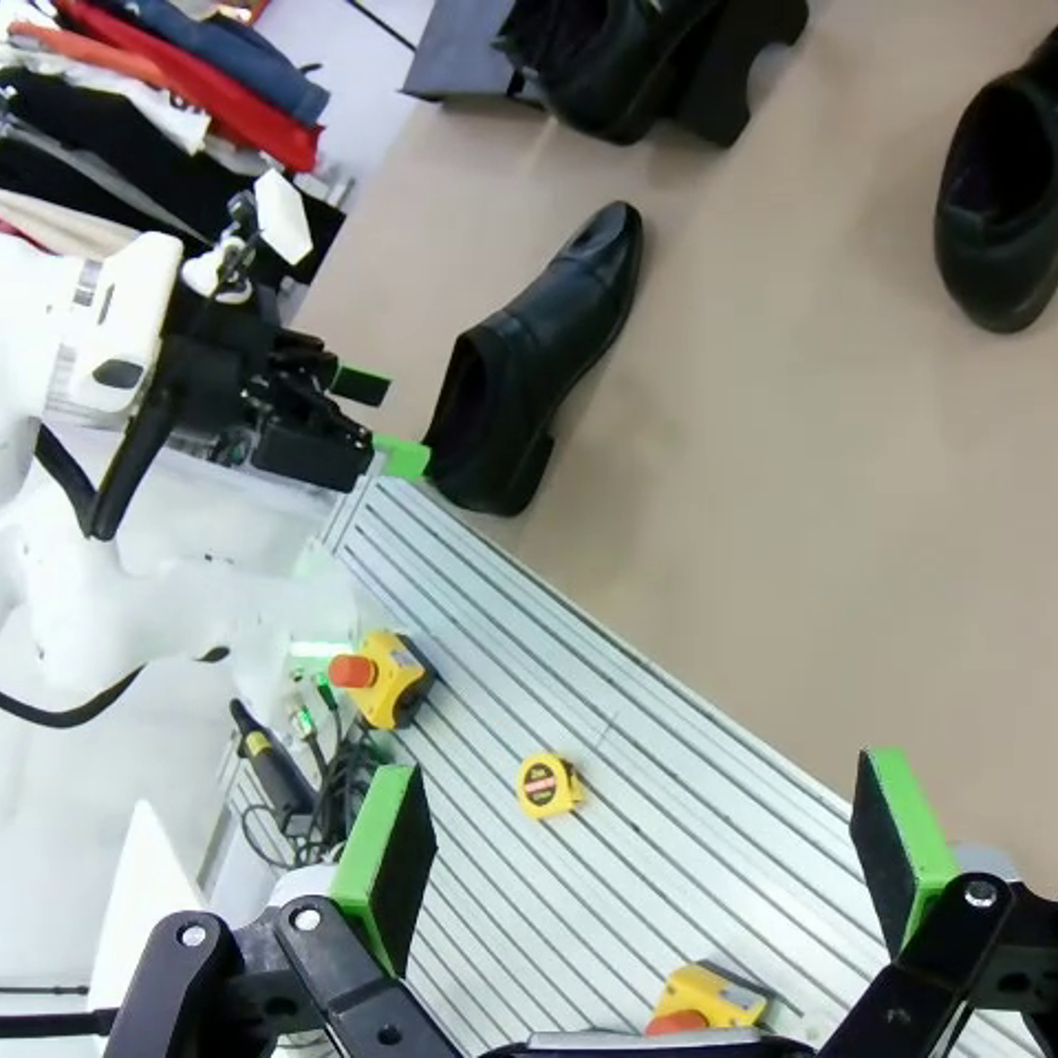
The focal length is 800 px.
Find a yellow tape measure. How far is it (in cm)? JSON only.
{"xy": [549, 785], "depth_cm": 70.8}
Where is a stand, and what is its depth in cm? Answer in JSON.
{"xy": [459, 67], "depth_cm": 72.8}
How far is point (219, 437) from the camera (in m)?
0.39
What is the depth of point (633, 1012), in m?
0.63
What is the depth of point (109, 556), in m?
0.67
